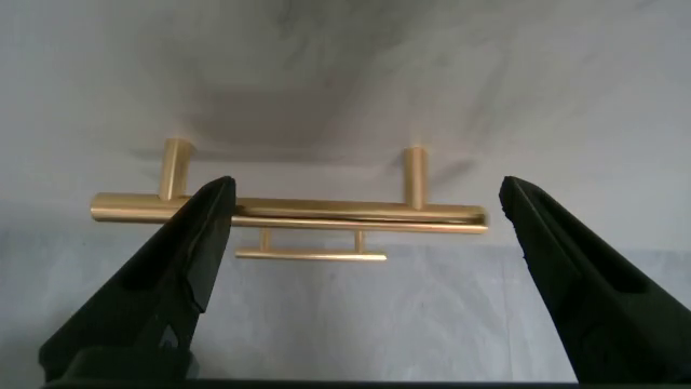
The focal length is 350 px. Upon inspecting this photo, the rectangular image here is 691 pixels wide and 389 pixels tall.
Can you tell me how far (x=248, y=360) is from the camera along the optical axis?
18.25 inches

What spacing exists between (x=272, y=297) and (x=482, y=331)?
29.2cm

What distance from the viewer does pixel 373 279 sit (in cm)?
48.9

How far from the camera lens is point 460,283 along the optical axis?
49.7 cm

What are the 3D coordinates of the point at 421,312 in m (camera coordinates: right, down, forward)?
(0.107, 0.164, 0.484)

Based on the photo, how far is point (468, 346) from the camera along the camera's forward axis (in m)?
0.482

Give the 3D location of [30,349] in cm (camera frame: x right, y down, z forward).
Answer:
(-40.6, 20.3, 45.5)

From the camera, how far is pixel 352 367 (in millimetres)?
470

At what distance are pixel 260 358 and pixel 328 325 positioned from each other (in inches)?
3.87

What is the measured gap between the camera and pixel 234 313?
47.1cm

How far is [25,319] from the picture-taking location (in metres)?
0.457

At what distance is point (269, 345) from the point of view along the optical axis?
1.531 feet

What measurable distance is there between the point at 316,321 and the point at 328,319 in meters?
0.016

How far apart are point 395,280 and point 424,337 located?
0.280 ft

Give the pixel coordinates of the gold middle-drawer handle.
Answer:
(292, 211)
